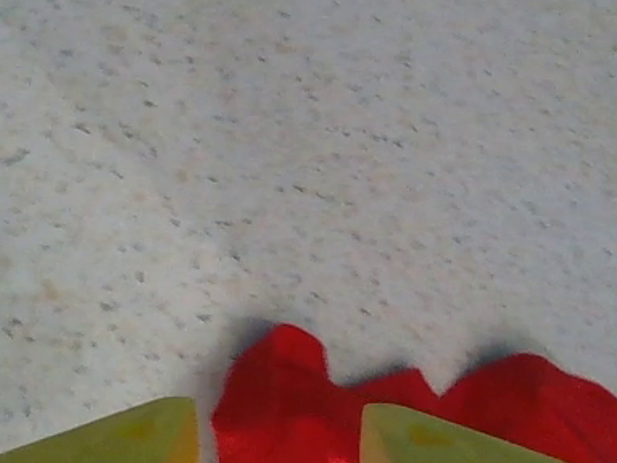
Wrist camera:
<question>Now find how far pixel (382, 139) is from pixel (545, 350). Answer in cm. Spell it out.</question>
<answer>fourteen centimetres</answer>
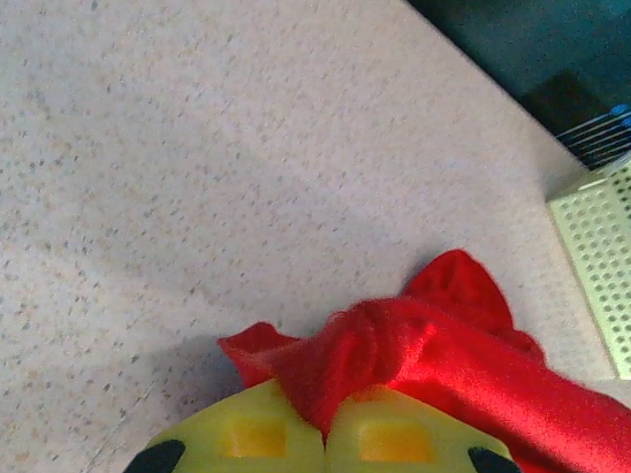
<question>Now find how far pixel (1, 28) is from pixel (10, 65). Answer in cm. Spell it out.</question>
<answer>two centimetres</answer>
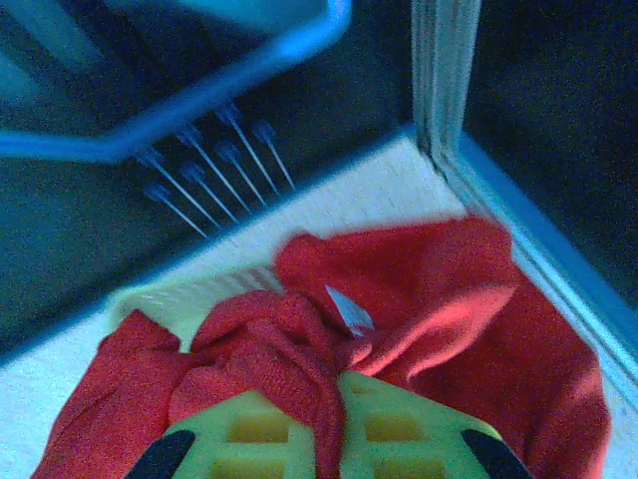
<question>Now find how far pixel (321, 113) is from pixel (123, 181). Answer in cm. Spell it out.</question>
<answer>eighteen centimetres</answer>
